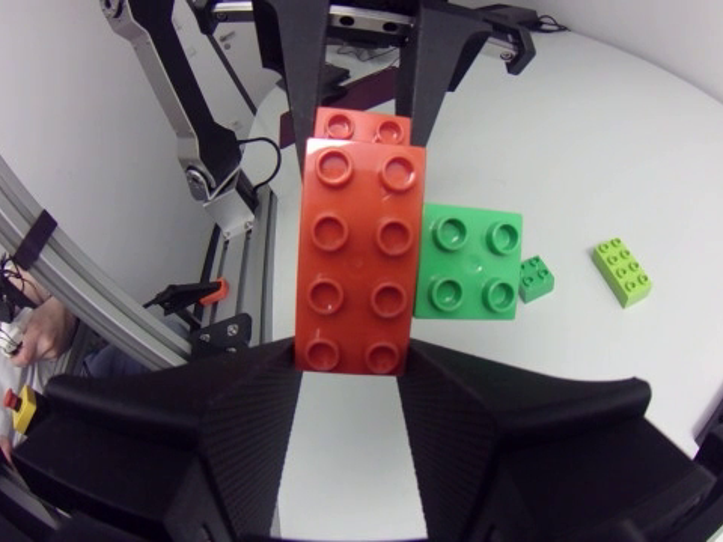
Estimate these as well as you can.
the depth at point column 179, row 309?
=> 38.7 centimeters
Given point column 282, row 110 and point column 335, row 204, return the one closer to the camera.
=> Point column 335, row 204
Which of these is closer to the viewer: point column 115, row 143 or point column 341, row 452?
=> Point column 341, row 452
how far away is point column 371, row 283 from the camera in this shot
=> 8.8 centimeters
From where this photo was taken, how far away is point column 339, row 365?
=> 9.3 centimeters
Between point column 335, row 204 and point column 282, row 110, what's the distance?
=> 96.0 centimeters
